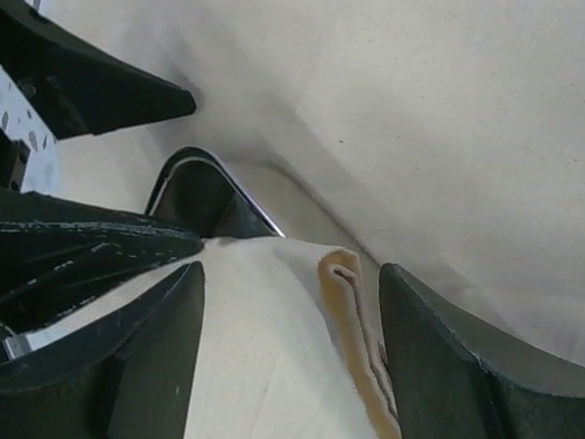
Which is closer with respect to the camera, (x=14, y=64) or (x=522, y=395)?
(x=522, y=395)

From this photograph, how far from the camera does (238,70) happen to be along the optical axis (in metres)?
0.251

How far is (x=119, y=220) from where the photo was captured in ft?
0.615

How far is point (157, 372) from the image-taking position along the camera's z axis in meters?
0.099

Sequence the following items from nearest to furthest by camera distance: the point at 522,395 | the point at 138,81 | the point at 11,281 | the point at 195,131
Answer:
1. the point at 522,395
2. the point at 11,281
3. the point at 138,81
4. the point at 195,131

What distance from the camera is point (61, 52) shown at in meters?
0.230

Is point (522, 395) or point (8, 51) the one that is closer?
point (522, 395)

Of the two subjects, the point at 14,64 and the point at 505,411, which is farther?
the point at 14,64

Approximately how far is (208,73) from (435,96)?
5.11 inches

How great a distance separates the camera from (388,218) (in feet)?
0.663

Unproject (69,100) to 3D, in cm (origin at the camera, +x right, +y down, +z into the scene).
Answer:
(-11.0, -5.9, 25.0)

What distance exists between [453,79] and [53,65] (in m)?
0.178

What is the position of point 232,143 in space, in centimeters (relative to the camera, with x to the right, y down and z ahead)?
(-3.0, -3.8, 25.8)

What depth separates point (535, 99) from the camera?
0.162 m

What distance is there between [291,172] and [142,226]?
2.94 inches

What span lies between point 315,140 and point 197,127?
0.082 m

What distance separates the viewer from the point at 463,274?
184 mm

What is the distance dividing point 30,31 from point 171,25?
0.082 metres

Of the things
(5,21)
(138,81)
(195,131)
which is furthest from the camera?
(195,131)

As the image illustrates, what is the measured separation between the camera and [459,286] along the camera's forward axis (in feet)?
0.608

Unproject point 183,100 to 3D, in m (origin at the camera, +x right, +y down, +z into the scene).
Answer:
(-0.056, -0.061, 0.261)

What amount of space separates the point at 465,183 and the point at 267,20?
12.1 centimetres

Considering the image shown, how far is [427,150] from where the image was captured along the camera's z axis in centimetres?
18.8
